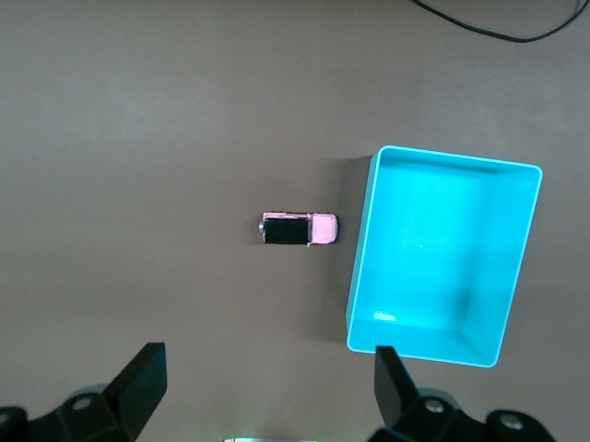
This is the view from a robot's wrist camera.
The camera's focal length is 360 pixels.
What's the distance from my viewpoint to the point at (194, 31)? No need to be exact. 56 cm
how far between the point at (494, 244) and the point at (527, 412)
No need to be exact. 34 cm
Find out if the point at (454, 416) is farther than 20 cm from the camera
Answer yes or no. No
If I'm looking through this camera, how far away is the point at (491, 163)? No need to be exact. 50 cm
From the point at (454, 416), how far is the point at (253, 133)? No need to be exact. 54 cm
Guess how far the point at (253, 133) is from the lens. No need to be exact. 59 cm
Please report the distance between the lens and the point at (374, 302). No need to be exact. 63 cm
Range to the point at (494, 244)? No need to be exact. 58 cm
